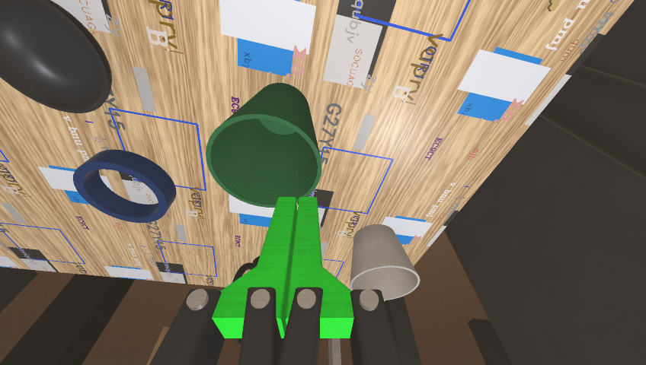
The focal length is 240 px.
1. From the camera, how far is the cup at pixel column 267, row 148? Answer in mm.
230
2. What distance separates the roll of tape at pixel column 113, row 201 from the camera? Answer in mm.
301
3. The distance from the gripper fingertips to the bowl at pixel column 52, row 56 is what? Answer in mm.
270
4. What is the depth gap between the gripper fingertips and the cup at pixel column 379, row 254, along the approach direction only? Answer in mm.
112
5. Measure the sideways offset of the cup at pixel column 379, row 254 from the jaws. Answer in mm.
right 81
